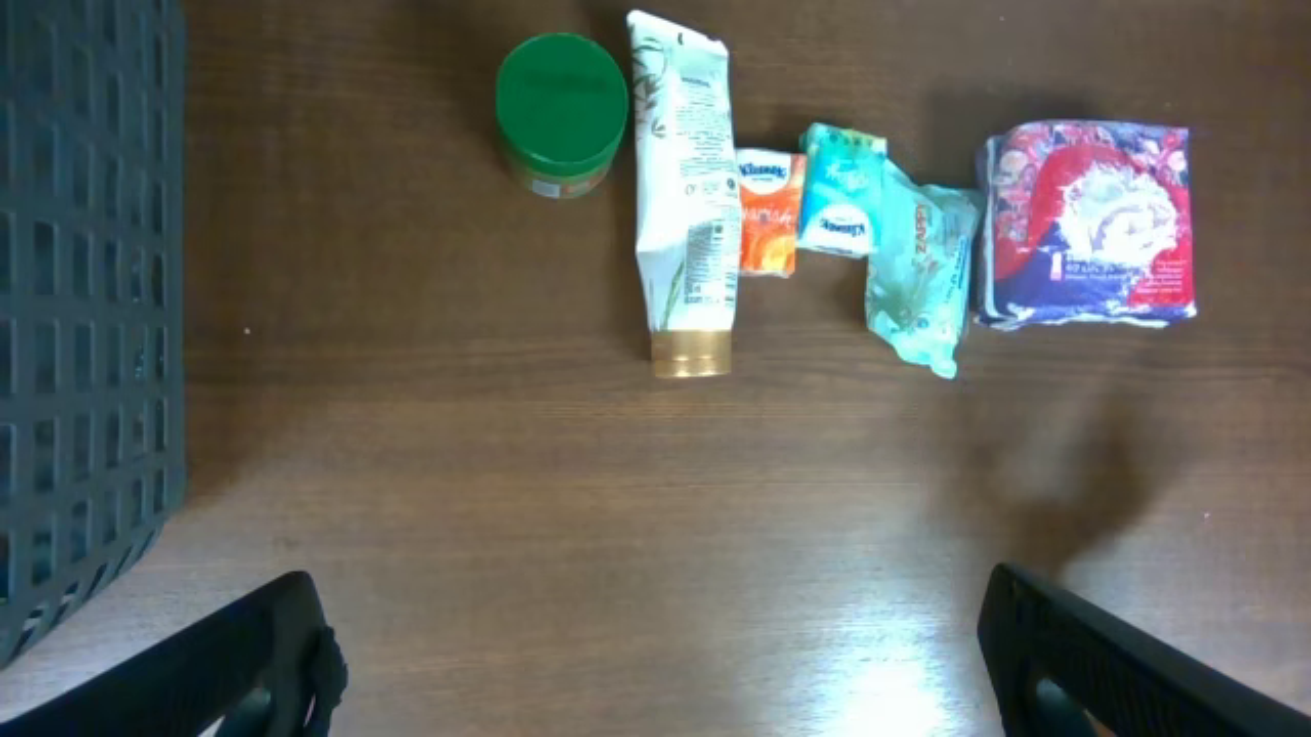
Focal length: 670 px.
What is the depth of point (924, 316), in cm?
40.9
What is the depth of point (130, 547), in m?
0.32
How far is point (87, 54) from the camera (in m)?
0.27
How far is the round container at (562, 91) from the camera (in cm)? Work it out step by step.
True size: about 6.4 cm
Edge pixels: (496, 115), (625, 115)
Size in the image = 625 - 496 = 129 px
Depth = focal length * true size / size in the image = 670 * 6.4 / 129 = 33.2 cm
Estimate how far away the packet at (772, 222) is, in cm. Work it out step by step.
True size: about 7.6 cm
Edge pixels: (772, 152), (772, 275)
Size in the image = 275 - 152 = 123 px
Depth = focal length * true size / size in the image = 670 * 7.6 / 123 = 41.4 cm
